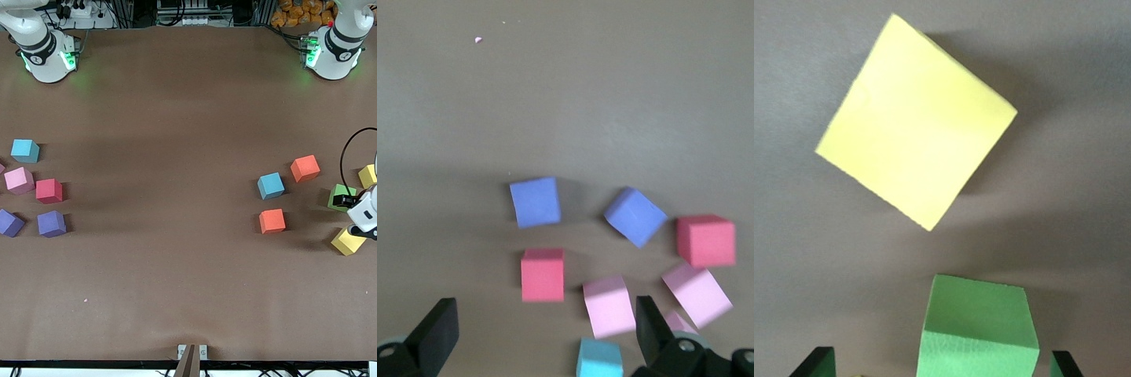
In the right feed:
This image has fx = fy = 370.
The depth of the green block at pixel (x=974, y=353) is 18.8 centimeters.
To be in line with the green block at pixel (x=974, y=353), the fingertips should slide 1.5 centimeters to the right.
